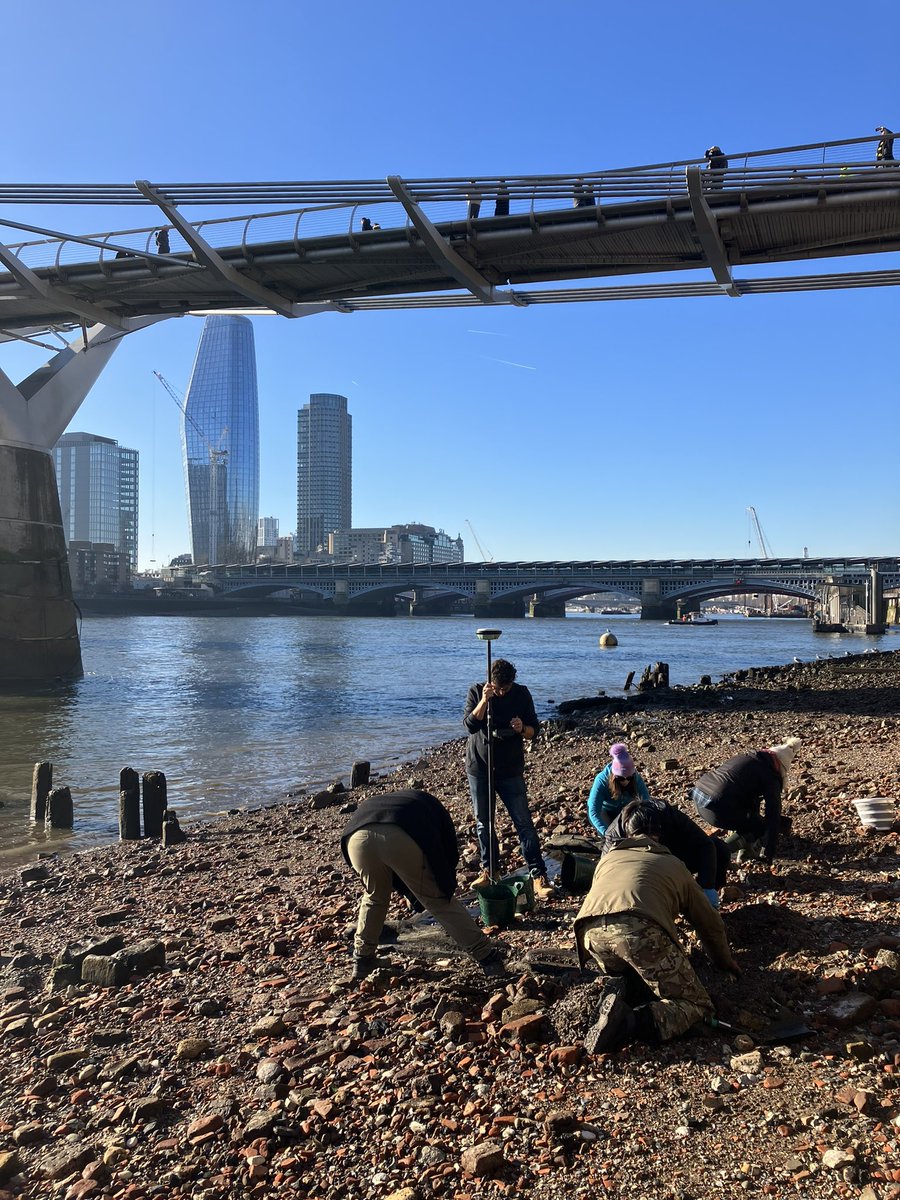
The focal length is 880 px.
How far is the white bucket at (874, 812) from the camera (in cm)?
794.1
